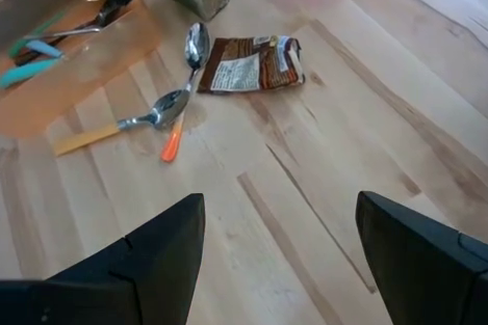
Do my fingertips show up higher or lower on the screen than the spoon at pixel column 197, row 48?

Lower

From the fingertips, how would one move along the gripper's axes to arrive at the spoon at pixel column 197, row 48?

Left 81 millimetres, then up 32 millimetres, then forward 320 millimetres

